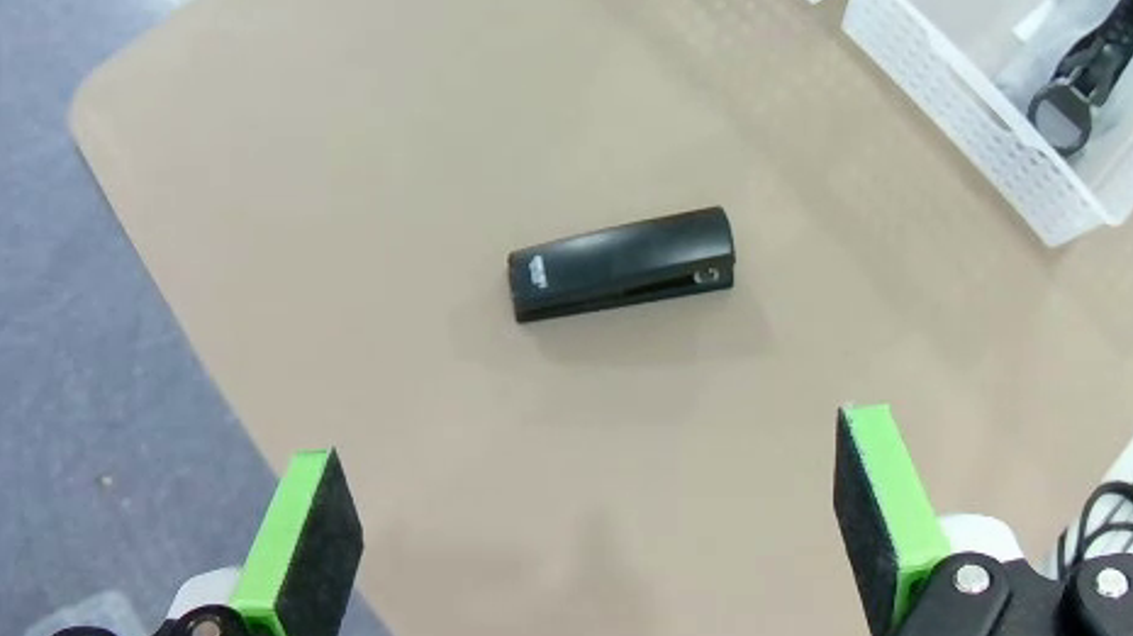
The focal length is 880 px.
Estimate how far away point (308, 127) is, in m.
0.516
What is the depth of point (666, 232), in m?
0.435
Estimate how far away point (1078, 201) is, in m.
0.417
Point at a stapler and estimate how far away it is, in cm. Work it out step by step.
Position in the image: (624, 264)
Edges: (511, 286), (731, 245)
Span in the image = √((731 - 511)² + (286 - 245)²) = 224 px
Physical span ≈ 11.2 cm
Distance = focal length · physical span / span in the image = 880 · 11.2 / 224 = 44.0 cm
